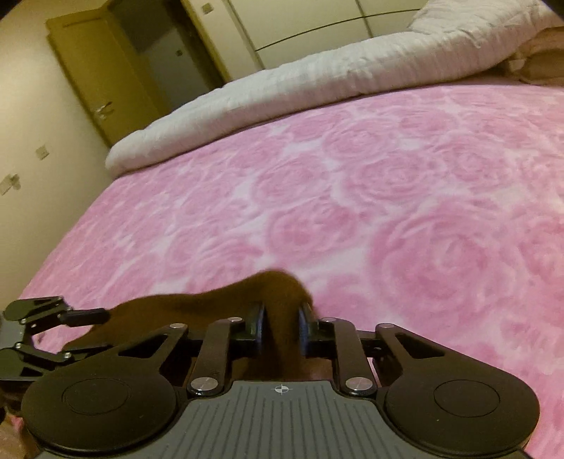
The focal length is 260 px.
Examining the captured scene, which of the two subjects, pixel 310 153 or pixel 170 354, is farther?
pixel 310 153

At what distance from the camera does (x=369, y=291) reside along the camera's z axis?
18.0 cm

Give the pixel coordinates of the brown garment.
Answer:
(212, 304)

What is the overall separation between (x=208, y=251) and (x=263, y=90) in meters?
0.443

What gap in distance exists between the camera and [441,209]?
0.206 metres

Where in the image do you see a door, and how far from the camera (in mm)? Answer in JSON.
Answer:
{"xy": [106, 71], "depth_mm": 1309}

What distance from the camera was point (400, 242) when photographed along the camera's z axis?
20.3 centimetres

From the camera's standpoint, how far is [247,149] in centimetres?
50.6

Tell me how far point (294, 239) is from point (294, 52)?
1632mm

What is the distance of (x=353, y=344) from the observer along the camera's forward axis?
0.077 m

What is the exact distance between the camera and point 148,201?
55.1 cm

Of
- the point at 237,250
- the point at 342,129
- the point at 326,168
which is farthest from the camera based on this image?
the point at 342,129

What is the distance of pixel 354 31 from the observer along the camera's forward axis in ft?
3.759

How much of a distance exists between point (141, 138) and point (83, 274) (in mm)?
556

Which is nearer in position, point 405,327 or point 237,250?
point 405,327

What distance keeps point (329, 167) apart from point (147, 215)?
37.9cm

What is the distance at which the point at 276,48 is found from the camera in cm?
134.2

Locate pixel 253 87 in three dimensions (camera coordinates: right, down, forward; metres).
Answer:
(-0.080, -0.399, 0.574)

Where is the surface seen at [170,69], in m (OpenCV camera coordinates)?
(-1.374, -2.088, 2.393)
